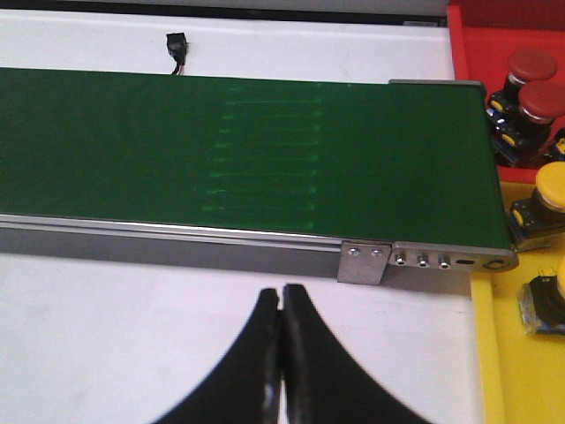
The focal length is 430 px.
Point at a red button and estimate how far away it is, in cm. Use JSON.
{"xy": [531, 64], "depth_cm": 35.7}
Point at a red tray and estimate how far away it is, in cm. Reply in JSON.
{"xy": [487, 28], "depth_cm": 49.3}
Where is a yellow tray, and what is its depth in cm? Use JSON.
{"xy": [521, 364], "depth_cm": 30.9}
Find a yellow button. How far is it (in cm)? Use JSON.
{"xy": [550, 180], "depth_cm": 29.9}
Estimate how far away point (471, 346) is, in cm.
31.9
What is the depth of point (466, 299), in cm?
33.7
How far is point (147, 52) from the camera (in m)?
0.504
